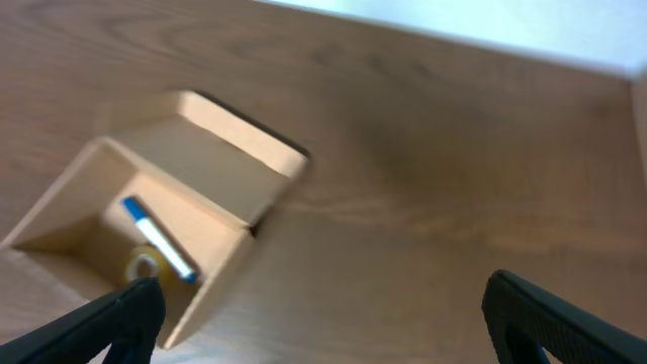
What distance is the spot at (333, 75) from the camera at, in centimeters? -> ~50.7 centimeters
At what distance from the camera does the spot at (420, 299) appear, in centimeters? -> ~42.7 centimeters
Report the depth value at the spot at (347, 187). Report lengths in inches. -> ~18.2 inches
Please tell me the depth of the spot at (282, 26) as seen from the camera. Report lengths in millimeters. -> ~524 millimeters
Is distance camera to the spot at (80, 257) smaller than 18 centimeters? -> no
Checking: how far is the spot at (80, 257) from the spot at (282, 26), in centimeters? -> ~43.3 centimeters
